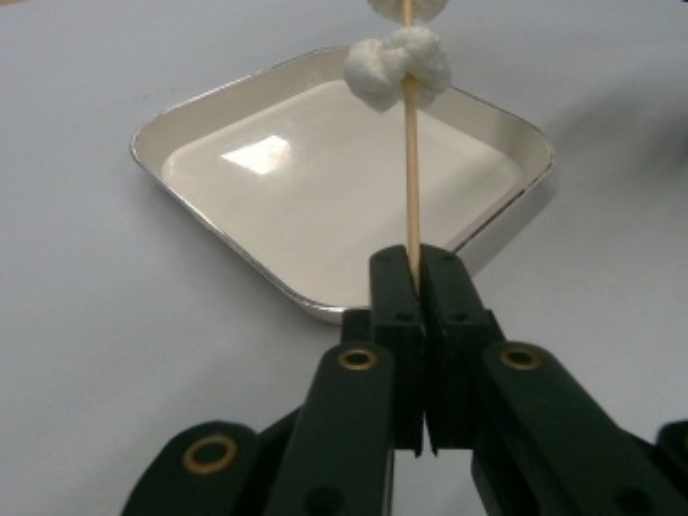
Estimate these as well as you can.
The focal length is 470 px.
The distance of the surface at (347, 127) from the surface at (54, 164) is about 142 mm.
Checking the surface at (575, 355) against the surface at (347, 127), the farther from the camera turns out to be the surface at (347, 127).
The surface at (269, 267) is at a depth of 182 mm.
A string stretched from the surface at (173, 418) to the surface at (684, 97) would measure 336 mm.
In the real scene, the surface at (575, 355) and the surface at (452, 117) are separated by 142 mm, point to point.
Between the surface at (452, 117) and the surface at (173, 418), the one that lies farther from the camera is the surface at (452, 117).
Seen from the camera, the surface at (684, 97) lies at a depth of 283 mm.
